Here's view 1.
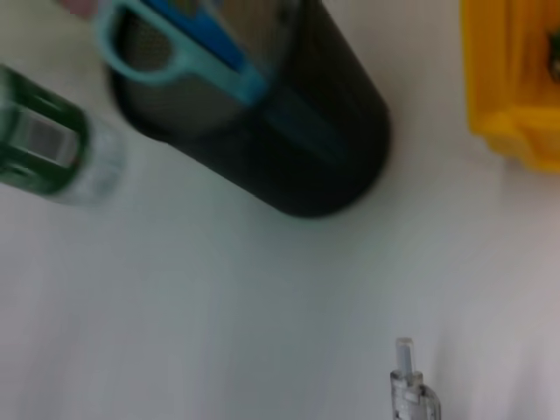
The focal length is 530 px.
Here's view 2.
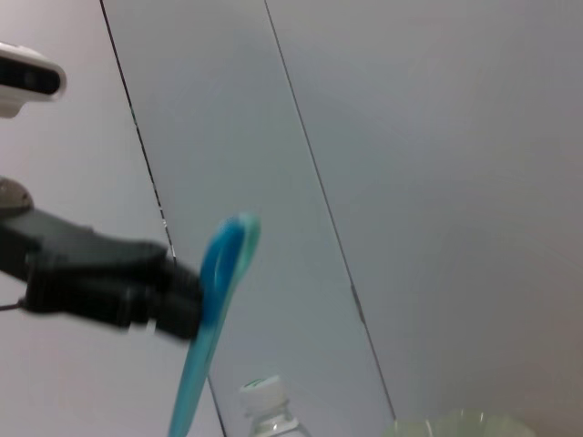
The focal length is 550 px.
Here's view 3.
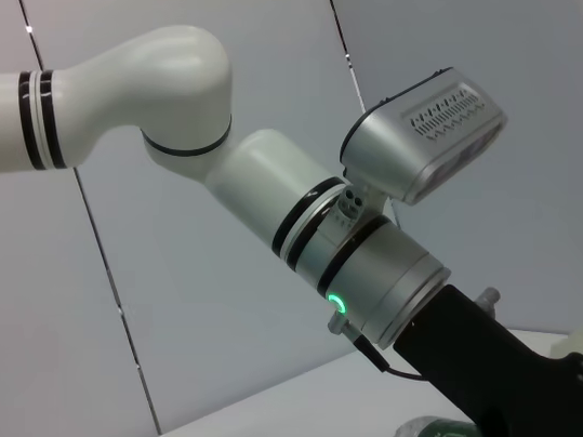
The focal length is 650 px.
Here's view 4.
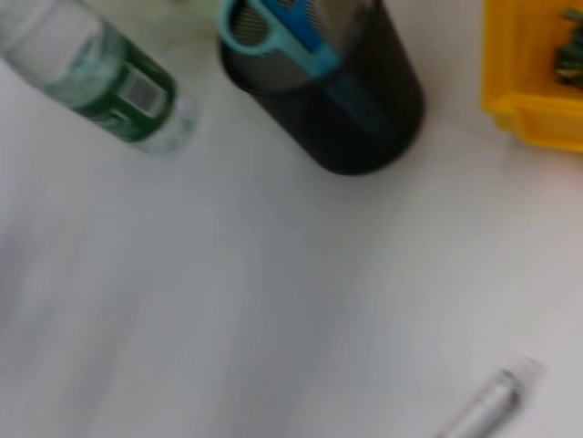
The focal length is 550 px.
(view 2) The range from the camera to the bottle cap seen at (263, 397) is 38.5 cm.
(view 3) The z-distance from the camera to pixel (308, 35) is 92.7 cm.
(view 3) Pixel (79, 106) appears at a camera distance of 39.1 cm.
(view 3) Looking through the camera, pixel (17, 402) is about 76.5 cm away.
